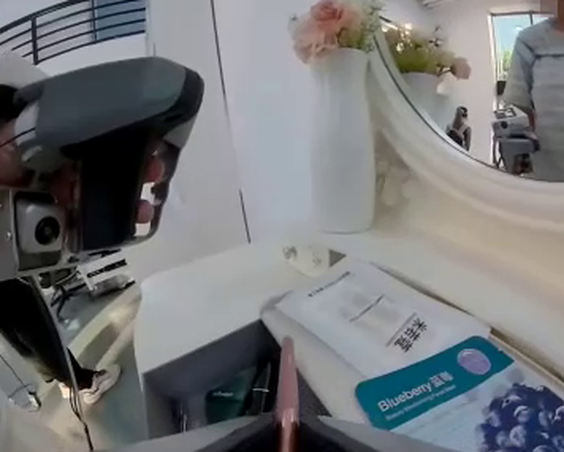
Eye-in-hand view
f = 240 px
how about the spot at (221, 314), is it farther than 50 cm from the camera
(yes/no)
no
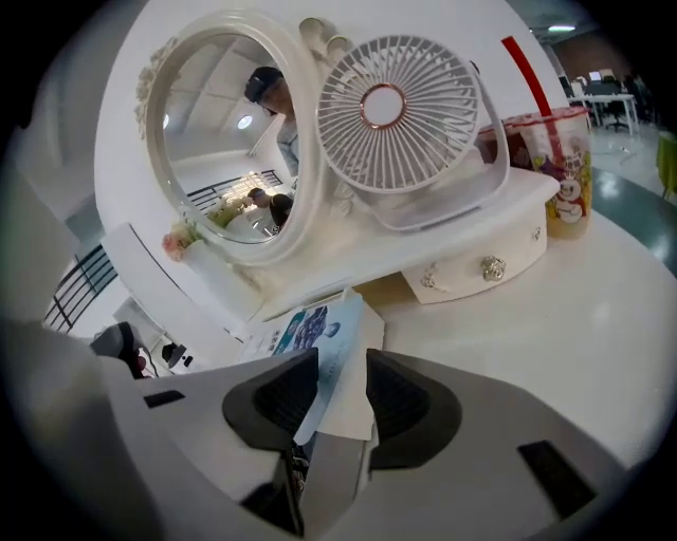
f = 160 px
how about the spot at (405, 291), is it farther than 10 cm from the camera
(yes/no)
yes
